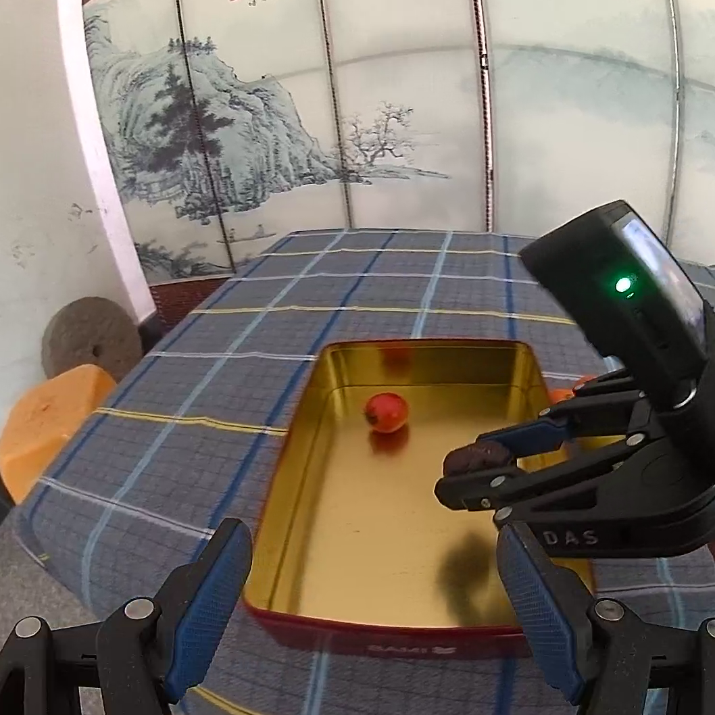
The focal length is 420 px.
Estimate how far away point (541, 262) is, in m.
0.103
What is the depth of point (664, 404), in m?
0.099
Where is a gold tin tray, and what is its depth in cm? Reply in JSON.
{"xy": [364, 565], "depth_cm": 24.5}
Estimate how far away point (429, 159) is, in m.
0.958
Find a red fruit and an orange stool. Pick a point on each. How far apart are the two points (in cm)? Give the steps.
Red fruit: pixel (387, 412), depth ≈ 31.3 cm
Orange stool: pixel (57, 406), depth ≈ 71.1 cm
Offset in the image plane ≈ 69.4 cm
Depth offset = 71.1 − 31.3 = 39.8 cm
Distance = √(offset in the image plane² + depth offset²) = √(69.4² + 39.8²) = 80.0 cm
